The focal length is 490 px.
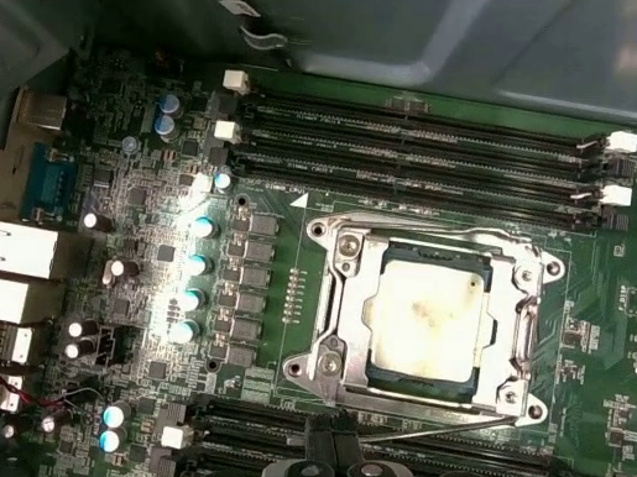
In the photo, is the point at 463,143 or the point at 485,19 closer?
the point at 485,19

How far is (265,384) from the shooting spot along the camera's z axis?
193mm

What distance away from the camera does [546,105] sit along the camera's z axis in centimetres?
19.9

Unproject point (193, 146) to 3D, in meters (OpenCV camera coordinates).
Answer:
(-0.051, -0.038, 0.198)

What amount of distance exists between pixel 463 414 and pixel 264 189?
0.384 ft

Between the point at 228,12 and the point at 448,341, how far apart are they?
144mm

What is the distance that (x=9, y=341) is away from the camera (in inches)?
6.94

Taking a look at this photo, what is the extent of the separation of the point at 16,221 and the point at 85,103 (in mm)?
58

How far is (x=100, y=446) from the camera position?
0.18 meters

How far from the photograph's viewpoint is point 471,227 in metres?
0.20

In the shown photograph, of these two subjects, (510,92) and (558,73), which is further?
(510,92)

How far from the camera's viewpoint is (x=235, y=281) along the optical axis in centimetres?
19.4

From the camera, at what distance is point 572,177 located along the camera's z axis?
198 mm

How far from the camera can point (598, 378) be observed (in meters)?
0.20

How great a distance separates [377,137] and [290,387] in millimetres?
105

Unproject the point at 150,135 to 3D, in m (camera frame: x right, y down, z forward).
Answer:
(-0.070, -0.043, 0.199)
